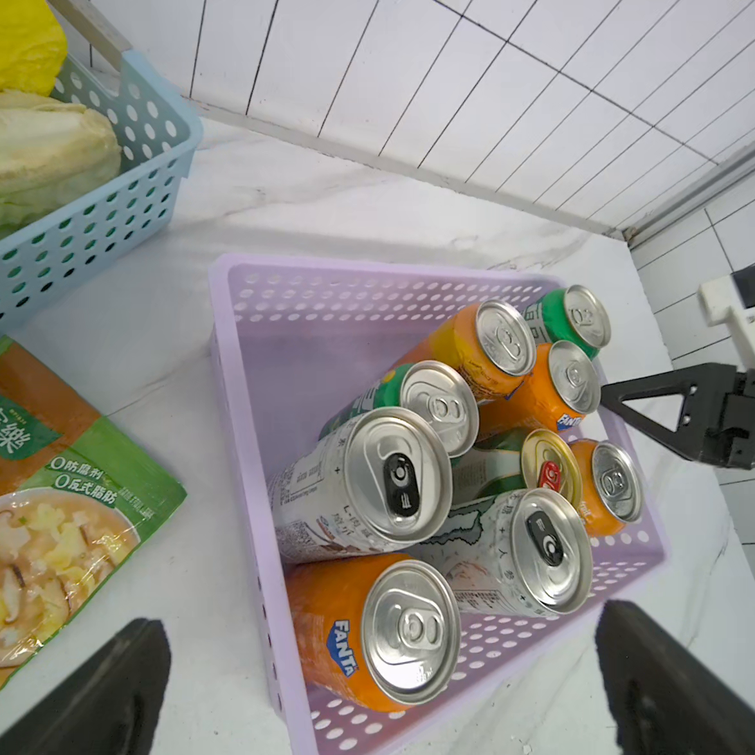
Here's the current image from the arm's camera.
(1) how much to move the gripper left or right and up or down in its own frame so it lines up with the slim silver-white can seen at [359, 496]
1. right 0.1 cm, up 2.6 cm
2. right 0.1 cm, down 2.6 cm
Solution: 2
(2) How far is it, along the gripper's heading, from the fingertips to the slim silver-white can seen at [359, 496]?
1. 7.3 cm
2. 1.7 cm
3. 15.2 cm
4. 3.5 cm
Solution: 1
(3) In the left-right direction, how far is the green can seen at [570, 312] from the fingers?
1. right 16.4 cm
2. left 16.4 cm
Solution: 1
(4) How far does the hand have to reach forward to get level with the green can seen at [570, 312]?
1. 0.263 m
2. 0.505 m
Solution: 1
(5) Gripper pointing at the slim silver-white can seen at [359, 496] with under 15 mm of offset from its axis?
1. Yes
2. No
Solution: 2
